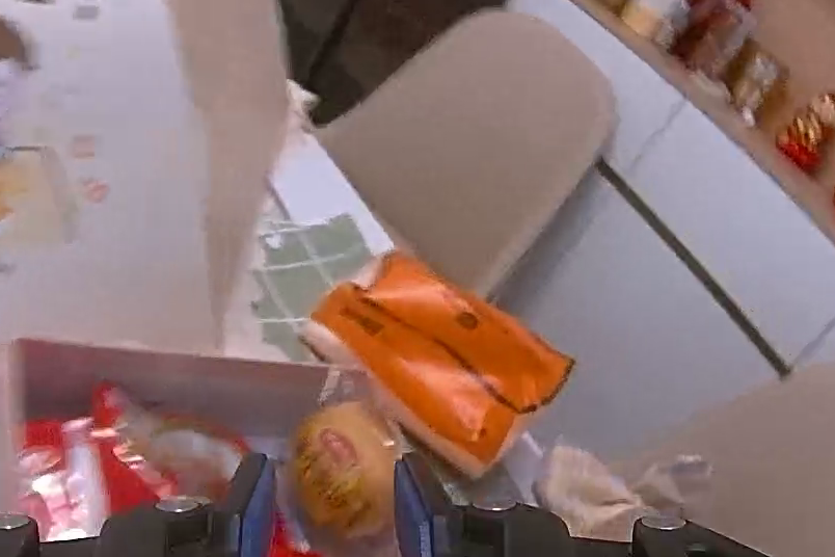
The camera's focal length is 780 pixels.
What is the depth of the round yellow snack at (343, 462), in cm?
39.0
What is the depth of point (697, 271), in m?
1.118
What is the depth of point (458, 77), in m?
1.322
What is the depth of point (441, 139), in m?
1.329
